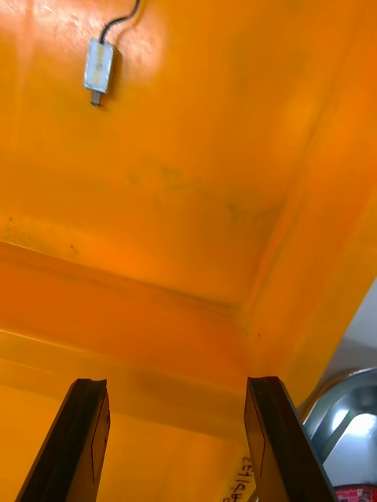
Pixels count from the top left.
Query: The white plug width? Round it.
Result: Probably around 1 cm.
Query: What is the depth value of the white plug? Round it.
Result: Looks like 14 cm.
